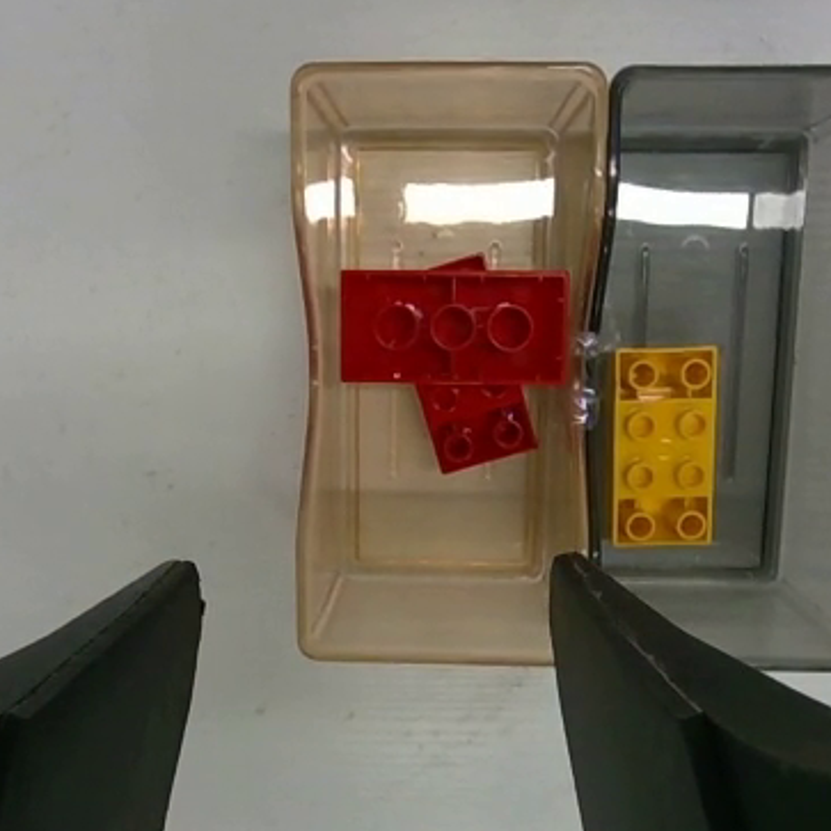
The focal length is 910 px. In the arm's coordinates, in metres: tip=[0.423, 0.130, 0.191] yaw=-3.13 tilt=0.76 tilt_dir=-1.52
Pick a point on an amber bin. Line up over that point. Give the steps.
Amber bin: at (429, 165)
Spot straight below the gripper: (410, 464)
Gap right in the picture: about 0.007 m
Gap up in the picture: about 0.097 m
Picture right, in the arm's axes = (cos(yaw), sin(yaw)) = (cos(-3.13), sin(-3.13)) = (-1.000, -0.012)
Picture up, in the arm's axes = (-sin(yaw), cos(yaw)) = (0.012, -1.000)
Move = gap right * picture right + gap up * picture up = 0.007 * (-1.000, -0.012) + 0.097 * (0.012, -1.000) = (-0.006, -0.097) m
Target = tip + move = (0.423, 0.130) + (-0.006, -0.097) = (0.417, 0.033) m
Length of the move = sqrt((-0.006)^2 + (-0.097)^2) = 0.097 m
Already lined up (within 0.02 m)? 0.097 >= 0.02, so no
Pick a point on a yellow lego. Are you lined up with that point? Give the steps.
Yellow lego: at (662, 385)
Spot straight below the gripper: (410, 464)
Gap right in the picture: about 0.079 m
Gap up in the picture: about 0.026 m
Picture right, in the arm's axes = (cos(yaw), sin(yaw)) = (cos(-3.13), sin(-3.13)) = (-1.000, -0.012)
Picture up, in the arm's axes = (-sin(yaw), cos(yaw)) = (0.012, -1.000)
Move = gap right * picture right + gap up * picture up = 0.079 * (-1.000, -0.012) + 0.026 * (0.012, -1.000) = (-0.079, -0.027) m
Target = tip + move = (0.423, 0.130) + (-0.079, -0.027) = (0.344, 0.103) m
Length of the move = sqrt((-0.079)^2 + (-0.027)^2) = 0.083 m
Lined up (within 0.02 m)? 0.083 >= 0.02, so no
